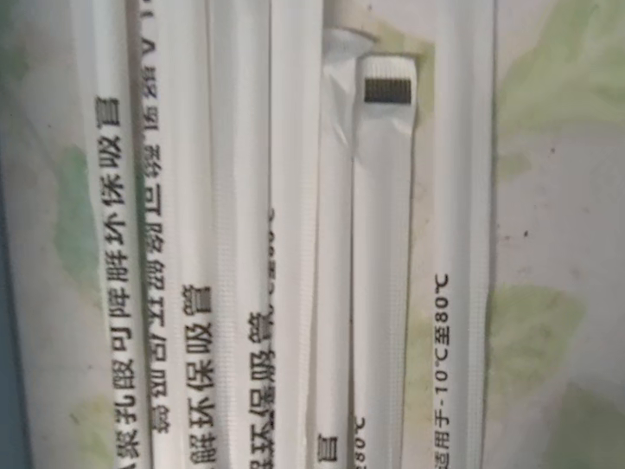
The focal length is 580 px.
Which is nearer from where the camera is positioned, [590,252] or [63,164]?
[590,252]

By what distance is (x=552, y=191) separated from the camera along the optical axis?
121 millimetres

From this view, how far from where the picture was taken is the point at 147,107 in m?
0.145

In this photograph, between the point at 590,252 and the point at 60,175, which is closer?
the point at 590,252

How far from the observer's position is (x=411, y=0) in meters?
0.132

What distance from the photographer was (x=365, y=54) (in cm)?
13.3

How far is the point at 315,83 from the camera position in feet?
0.444

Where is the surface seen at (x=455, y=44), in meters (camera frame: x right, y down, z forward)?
(0.031, -0.037, 0.128)

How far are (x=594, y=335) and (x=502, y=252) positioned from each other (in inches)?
1.04

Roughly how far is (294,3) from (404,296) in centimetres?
6.3

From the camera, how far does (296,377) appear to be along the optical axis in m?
0.133

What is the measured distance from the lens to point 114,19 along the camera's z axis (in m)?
0.149

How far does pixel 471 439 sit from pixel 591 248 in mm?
47

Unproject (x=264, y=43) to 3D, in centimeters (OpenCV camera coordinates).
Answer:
(-0.9, -3.7, 13.9)

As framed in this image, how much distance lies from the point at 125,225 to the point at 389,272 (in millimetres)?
62

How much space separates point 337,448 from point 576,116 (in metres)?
0.086

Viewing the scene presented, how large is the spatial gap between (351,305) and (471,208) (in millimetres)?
34

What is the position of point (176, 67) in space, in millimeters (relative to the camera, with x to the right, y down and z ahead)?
(-27, -32, 143)

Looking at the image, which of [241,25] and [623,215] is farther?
[241,25]

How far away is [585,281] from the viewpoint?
11.8 cm

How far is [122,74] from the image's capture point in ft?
0.487
